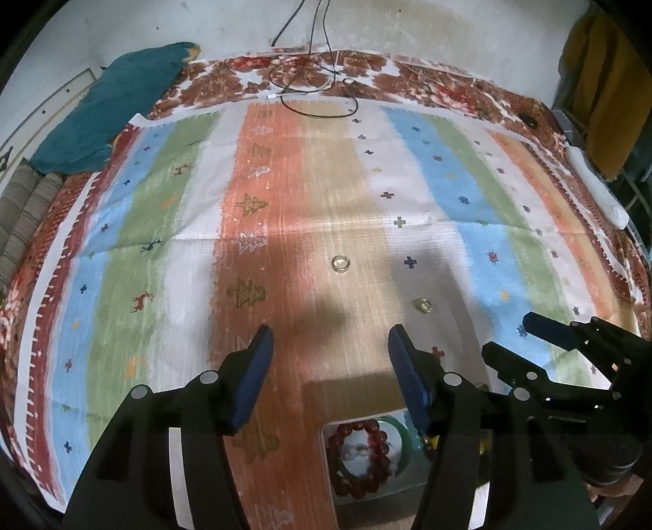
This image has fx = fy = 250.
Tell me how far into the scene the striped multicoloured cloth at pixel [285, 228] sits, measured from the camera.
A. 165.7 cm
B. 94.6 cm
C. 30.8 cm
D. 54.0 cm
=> C.
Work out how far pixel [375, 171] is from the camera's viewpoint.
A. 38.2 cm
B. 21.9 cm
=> A.
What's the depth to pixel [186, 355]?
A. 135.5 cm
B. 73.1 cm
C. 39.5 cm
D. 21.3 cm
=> D.
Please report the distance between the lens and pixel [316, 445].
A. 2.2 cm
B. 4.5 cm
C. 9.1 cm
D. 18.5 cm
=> D.
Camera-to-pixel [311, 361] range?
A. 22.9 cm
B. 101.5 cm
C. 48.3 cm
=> A.
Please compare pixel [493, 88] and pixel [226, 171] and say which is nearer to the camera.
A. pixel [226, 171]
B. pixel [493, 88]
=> A.
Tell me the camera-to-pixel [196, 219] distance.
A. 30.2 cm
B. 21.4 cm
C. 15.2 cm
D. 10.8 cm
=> A.
